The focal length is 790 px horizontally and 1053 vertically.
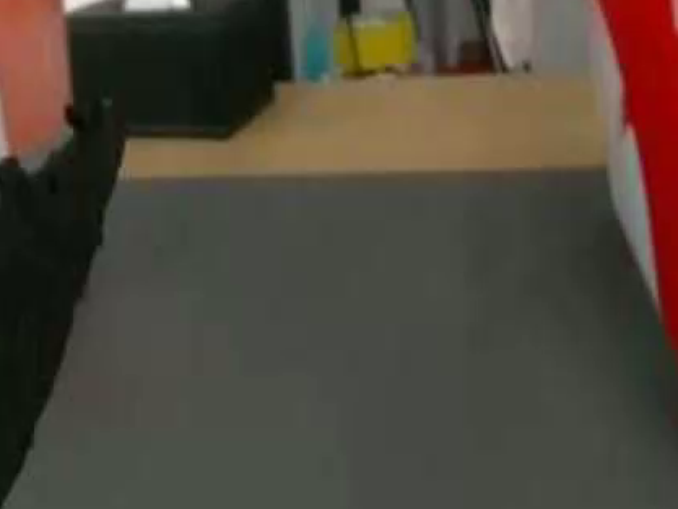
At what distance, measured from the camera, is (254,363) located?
1.516 ft

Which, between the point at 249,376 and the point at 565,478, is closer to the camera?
the point at 565,478

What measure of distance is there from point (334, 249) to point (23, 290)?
48.0 centimetres

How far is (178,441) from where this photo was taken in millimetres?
412

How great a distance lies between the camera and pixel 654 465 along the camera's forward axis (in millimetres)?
365

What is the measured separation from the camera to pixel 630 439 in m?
0.381

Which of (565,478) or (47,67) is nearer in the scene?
(565,478)

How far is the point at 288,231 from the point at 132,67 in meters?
0.297

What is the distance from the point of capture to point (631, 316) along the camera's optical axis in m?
0.462

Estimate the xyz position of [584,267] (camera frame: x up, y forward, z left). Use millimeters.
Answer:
(-6, 515, -162)

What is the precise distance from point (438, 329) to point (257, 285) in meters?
0.130

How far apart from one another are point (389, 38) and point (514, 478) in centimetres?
83.8

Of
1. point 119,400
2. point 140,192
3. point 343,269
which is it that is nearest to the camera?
point 119,400

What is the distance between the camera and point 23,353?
9.5 cm

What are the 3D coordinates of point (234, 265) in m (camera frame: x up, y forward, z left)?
(-0.005, 0.562, 0.072)

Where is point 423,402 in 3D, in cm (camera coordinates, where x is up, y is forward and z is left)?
(-5.7, 42.0, -4.5)

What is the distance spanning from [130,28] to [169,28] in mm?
44

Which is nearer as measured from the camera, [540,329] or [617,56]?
[617,56]

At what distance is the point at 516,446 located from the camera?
386 millimetres

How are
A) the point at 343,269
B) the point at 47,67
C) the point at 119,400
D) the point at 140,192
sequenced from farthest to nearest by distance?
1. the point at 140,192
2. the point at 343,269
3. the point at 47,67
4. the point at 119,400

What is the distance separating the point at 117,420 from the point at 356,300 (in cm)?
15.5

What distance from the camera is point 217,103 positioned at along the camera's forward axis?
2.604ft

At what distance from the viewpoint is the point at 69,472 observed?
402 mm
